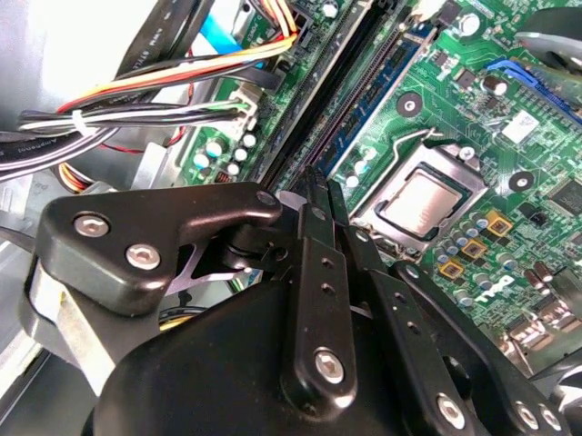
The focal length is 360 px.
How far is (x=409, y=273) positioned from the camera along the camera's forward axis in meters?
0.122

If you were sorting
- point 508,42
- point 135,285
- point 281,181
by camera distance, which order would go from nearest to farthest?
point 135,285, point 508,42, point 281,181

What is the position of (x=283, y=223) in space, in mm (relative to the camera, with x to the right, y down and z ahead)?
(-2, 3, 123)

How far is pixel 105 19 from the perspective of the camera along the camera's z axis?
0.171 metres

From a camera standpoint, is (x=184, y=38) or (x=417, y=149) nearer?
(x=184, y=38)

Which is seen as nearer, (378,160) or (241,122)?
(241,122)

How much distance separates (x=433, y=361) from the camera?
0.258 feet

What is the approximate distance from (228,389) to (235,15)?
0.154 m

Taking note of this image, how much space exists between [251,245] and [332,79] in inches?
3.57

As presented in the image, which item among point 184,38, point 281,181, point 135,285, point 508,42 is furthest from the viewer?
point 281,181

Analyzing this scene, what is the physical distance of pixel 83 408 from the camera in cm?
20.9

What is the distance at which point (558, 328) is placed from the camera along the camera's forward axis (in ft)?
0.752

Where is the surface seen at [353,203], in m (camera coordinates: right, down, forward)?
(0.035, -0.006, 0.197)

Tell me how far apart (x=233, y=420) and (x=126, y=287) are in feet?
0.103

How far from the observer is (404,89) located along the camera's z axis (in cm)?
16.5

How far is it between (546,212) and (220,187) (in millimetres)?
182

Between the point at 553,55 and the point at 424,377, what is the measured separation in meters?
0.119

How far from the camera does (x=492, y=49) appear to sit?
15.3cm

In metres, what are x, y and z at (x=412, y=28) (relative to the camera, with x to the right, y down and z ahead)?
(0.049, -0.075, 0.143)

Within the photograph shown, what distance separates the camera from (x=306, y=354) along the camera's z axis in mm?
65

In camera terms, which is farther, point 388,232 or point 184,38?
point 388,232

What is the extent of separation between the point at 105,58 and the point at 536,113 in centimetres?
21.2

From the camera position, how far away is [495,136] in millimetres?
174
